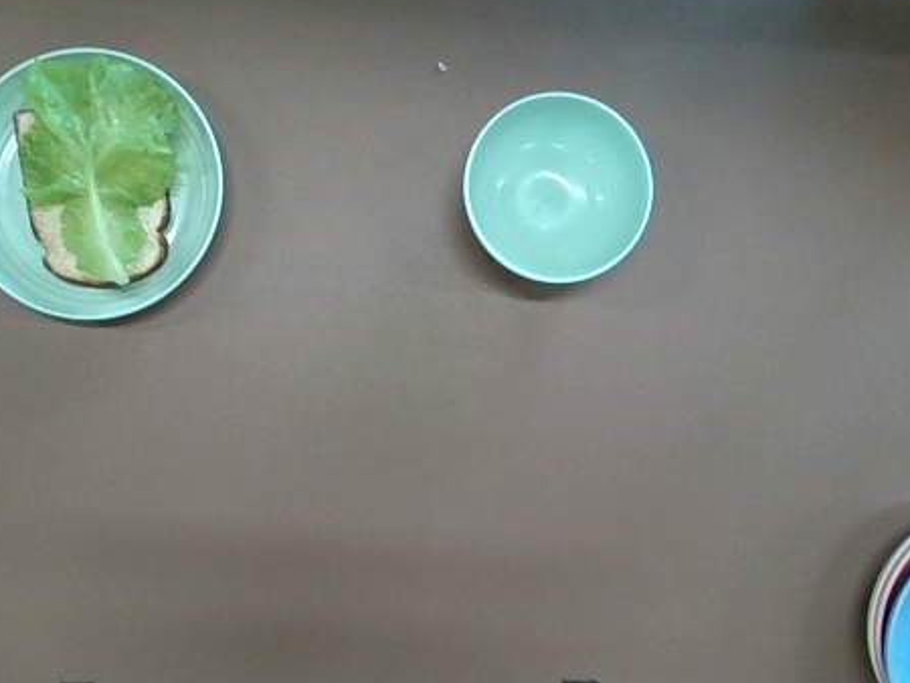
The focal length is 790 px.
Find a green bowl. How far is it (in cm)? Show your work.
Location: (557, 170)
Edges: (464, 187), (652, 187)
Size in pixels = 652 - 464 = 188 px
Physical size ≈ 13.4 cm
Distance = focal length · physical size / size in pixels = 790 · 13.4 / 188 = 56.3 cm
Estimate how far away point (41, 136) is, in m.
0.56
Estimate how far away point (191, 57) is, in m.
0.59
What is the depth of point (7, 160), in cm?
58.2
